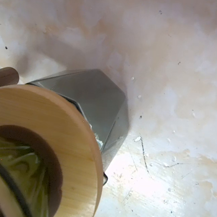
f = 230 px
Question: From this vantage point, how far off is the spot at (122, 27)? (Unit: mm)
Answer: 218 mm.

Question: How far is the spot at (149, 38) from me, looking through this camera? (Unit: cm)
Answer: 21.4 cm.

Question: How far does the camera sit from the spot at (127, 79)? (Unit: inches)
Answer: 9.0 in.

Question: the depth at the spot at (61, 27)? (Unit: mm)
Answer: 234 mm.

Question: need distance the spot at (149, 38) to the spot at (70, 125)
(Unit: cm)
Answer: 12.4 cm.

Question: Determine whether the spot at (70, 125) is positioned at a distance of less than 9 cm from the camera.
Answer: No.

